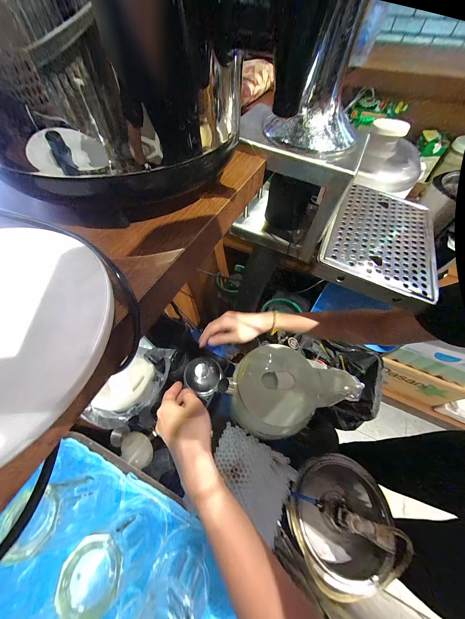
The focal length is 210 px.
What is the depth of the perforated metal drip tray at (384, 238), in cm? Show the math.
Endpoints: (318, 251), (438, 288)
Real size: about 19.6 cm
Size in pixels = sqrt((438 - 318)^2 + (288 - 251)^2) = 126 px
Depth = focal length * real size / size in pixels = 210 * 19.6 / 126 = 32.7 cm
